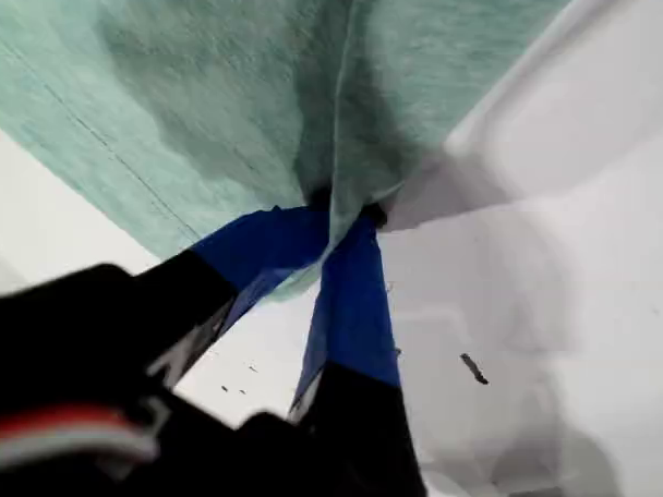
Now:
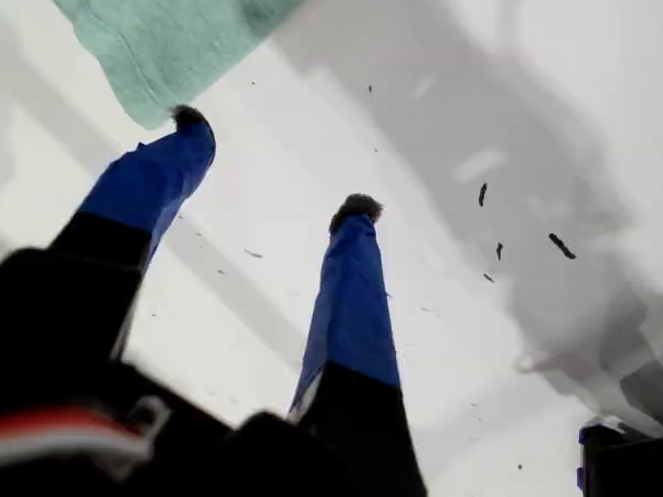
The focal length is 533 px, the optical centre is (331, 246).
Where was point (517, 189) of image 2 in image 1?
[430, 301]
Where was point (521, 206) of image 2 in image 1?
[432, 320]
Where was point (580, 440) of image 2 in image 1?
out of view
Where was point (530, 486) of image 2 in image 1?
out of view
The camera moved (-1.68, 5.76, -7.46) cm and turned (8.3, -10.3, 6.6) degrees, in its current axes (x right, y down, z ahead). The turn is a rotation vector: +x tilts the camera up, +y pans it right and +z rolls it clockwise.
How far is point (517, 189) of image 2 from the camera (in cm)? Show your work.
Match in image 1: (430, 301)
Lens distortion: small
Corrected for the turn = (430, 301) rotated by (-8.3, 10.3, -6.6) degrees = (549, 367)
Parallax in y = 367 − 189 = 178 px
Pixels from centre = 367 − 246 = 121 px
Depth = (focal length × move down − pixels from centre × move ahead) / parallax = (533 × 5.76 − 121 × (-7.46)) / 178 = (3070.08 − (-902.66)) / 178 = 3972.74 / 178 = 22.3 cm
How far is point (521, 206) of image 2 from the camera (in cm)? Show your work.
Match in image 1: (432, 320)
Lens distortion: small
Corrected for the turn = (432, 320) rotated by (-8.3, 10.3, -6.6) degrees = (554, 388)
Parallax in y = 388 − 206 = 182 px
Pixels from centre = 388 − 246 = 142 px
Depth = (focal length × move down − pixels from centre × move ahead) / parallax = (533 × 5.76 − 142 × (-7.46)) / 182 = (3070.08 − (-1059.32)) / 182 = 4129.4 / 182 = 22.7 cm
